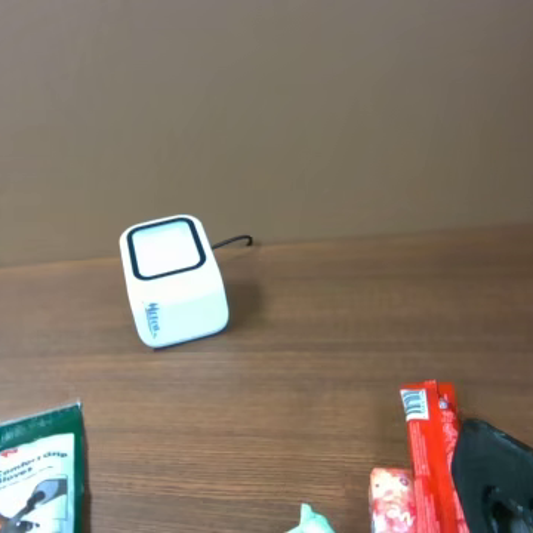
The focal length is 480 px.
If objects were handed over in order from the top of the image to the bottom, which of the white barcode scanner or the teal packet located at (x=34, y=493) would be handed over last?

The teal packet

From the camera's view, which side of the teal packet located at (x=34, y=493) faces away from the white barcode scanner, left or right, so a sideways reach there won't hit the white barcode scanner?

Left

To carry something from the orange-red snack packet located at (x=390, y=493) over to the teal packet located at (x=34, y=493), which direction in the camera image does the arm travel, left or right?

Left

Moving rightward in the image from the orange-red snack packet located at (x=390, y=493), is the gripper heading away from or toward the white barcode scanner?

Away from

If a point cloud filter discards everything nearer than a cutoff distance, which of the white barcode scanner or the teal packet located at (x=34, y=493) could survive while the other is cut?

The white barcode scanner

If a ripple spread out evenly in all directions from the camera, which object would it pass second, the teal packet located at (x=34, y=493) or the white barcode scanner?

The white barcode scanner

